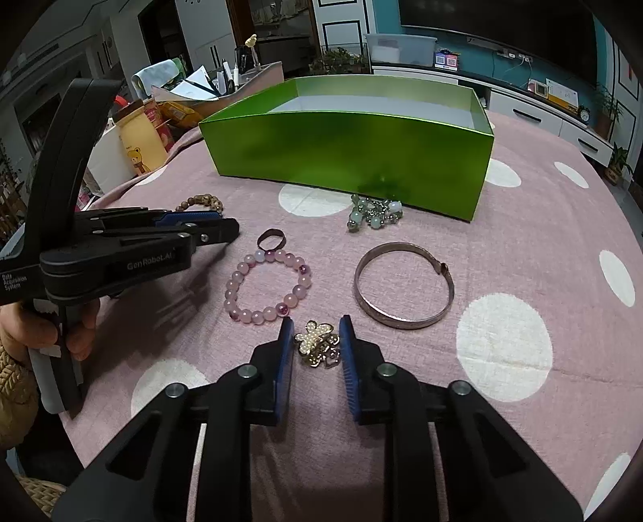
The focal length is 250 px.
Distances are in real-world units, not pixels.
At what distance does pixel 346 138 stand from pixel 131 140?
381 millimetres

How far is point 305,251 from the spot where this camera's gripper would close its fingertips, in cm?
6.2

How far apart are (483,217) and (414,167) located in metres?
0.075

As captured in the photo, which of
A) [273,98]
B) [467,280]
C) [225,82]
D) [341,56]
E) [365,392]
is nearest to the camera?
[365,392]

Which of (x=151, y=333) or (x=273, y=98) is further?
(x=273, y=98)

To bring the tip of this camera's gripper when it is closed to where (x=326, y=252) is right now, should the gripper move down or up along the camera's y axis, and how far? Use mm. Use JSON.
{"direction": "up", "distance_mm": 42}

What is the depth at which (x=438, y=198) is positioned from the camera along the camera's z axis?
0.546 feet

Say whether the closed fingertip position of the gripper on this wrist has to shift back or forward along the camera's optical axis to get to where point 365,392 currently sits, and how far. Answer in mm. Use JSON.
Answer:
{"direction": "back", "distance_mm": 58}

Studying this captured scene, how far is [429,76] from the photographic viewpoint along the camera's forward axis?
3.878 feet

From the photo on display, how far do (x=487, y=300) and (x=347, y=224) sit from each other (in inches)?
4.50

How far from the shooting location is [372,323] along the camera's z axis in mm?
131

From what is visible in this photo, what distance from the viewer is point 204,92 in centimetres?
36.7

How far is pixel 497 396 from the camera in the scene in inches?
3.47

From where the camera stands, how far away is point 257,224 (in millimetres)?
199

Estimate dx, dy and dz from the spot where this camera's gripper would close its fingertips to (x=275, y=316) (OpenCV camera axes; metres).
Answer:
(-0.026, -0.004, 0.010)

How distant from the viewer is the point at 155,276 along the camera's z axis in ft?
0.341

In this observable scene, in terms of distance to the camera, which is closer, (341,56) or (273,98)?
(273,98)

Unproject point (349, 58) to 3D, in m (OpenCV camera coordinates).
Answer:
(0.243, -1.539, 1.406)

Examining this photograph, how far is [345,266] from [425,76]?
176.1cm

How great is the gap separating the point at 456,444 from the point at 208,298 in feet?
0.529

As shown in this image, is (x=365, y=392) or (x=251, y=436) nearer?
(x=365, y=392)

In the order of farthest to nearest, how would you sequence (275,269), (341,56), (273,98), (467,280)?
(341,56), (273,98), (275,269), (467,280)

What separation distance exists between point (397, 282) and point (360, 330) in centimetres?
3.8

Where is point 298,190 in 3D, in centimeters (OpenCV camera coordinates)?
(-1.8, -6.6, 22.3)

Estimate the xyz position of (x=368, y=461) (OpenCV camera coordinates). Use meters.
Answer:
(0.023, 0.092, 0.084)

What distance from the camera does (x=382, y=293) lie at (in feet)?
0.465

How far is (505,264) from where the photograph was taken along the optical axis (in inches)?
5.42
